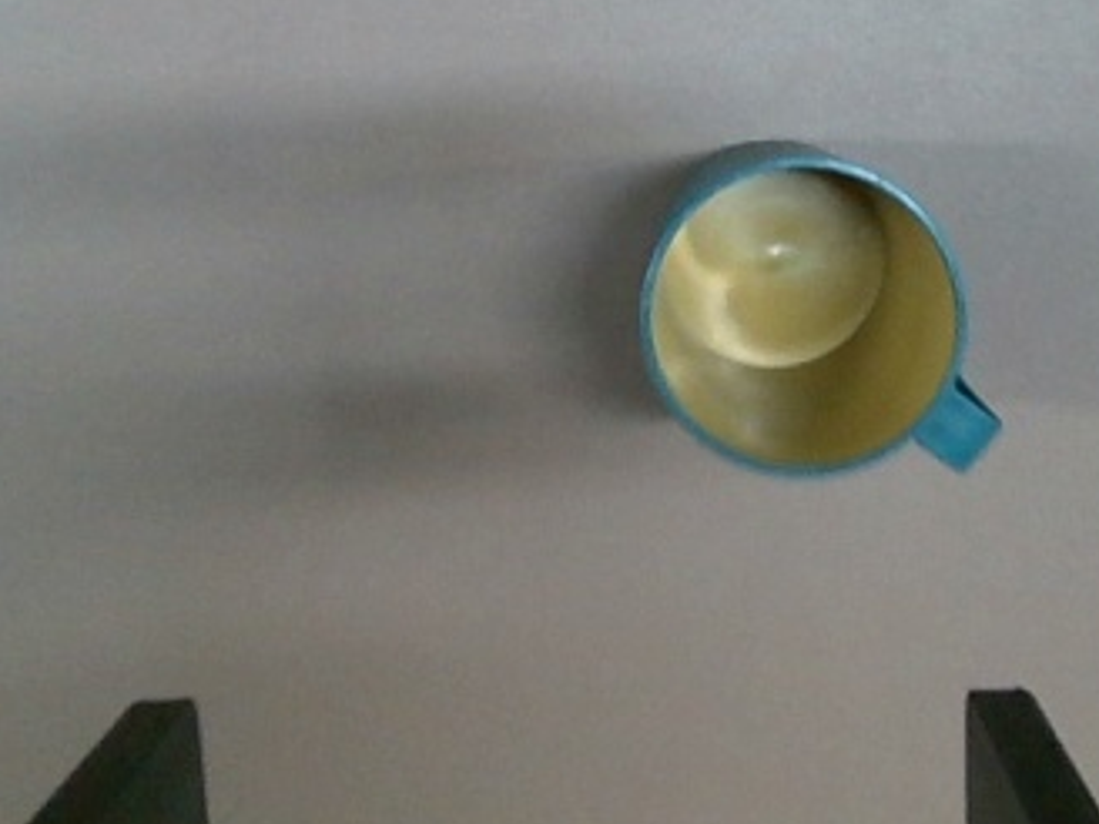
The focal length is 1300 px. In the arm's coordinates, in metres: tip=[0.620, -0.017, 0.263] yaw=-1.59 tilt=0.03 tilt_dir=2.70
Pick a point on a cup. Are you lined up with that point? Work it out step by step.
Cup: pixel (805, 286)
Spot straight below the gripper: (640, 339)
Gap right in the image ≈ 0.052 m
Gap up in the image ≈ 0.006 m
Image right, in the arm's axes = (cos(yaw), sin(yaw)) = (cos(-1.59), sin(-1.59)) = (-0.019, -1.000)
Image up, in the arm's axes = (-sin(yaw), cos(yaw)) = (1.000, -0.019)
Move = gap right * image right + gap up * image up = 0.052 * (-0.019, -1.000) + 0.006 * (1.000, -0.019) = (0.005, -0.052) m
Goal = tip + move = (0.620, -0.017) + (0.005, -0.052) = (0.625, -0.069) m
Distance to move = sqrt(0.005^2 + (-0.052)^2) = 0.052 m
Lined up (within 0.02 m)? 0.052 >= 0.02, so no
